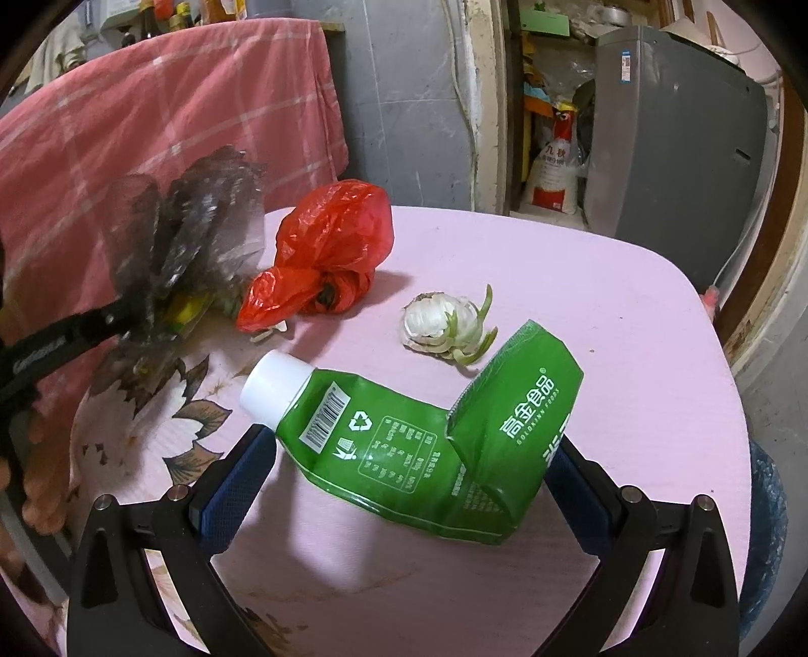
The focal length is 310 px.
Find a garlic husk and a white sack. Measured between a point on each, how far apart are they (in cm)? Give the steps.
Garlic husk: pixel (445, 324), depth ≈ 13.6 cm
White sack: pixel (553, 167), depth ≈ 105.3 cm
Offset across the image ≈ 94.5 cm
Depth offset = 105.3 − 13.6 = 91.7 cm
Distance = √(offset across the image² + depth offset²) = √(94.5² + 91.7²) = 131.7 cm
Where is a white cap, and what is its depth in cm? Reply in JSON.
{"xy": [276, 389], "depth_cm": 10.0}
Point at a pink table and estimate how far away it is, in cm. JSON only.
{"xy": [581, 283], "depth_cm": 17.1}
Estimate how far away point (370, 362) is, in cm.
15.0
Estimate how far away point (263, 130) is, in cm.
28.2
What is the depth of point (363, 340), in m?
0.160
